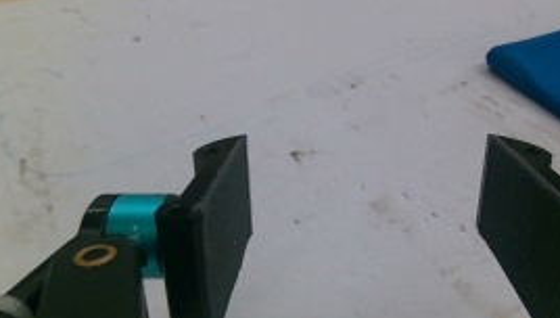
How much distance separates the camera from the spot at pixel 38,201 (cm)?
20.7 centimeters

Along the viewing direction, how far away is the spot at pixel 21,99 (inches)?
10.3 inches

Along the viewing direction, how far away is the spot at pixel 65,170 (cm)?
22.2 centimeters

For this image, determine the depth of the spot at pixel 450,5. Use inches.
15.2 inches

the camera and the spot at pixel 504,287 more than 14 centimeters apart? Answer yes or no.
yes

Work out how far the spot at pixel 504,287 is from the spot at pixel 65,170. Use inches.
8.0 inches

